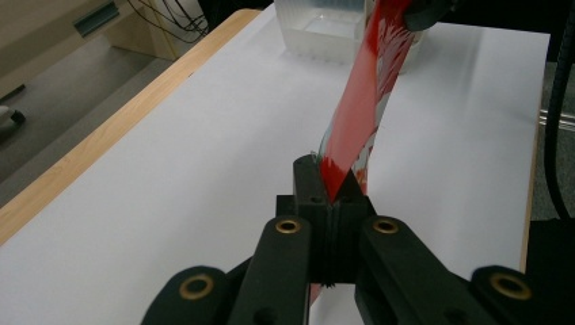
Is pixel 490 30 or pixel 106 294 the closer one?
pixel 106 294

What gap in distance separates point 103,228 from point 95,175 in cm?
9.0

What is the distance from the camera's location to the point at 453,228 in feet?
0.934

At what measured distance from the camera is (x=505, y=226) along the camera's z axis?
27.9 cm

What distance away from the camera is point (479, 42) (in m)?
0.452

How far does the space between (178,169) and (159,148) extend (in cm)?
5.5

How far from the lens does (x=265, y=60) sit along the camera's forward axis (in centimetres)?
50.1

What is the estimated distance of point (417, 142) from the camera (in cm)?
35.1

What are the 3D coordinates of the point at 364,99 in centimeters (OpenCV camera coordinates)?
(2.3, -1.9, 8.9)

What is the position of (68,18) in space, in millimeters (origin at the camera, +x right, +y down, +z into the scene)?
(-888, -586, 1182)

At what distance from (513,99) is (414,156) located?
0.164 meters

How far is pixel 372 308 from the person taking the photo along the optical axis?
7.2 cm

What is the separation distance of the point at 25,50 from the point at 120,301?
1.284m

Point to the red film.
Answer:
(351,115)

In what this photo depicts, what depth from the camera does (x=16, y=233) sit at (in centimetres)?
34.9

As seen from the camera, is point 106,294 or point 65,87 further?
point 65,87

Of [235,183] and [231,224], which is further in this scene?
[235,183]

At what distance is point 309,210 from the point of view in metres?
0.085
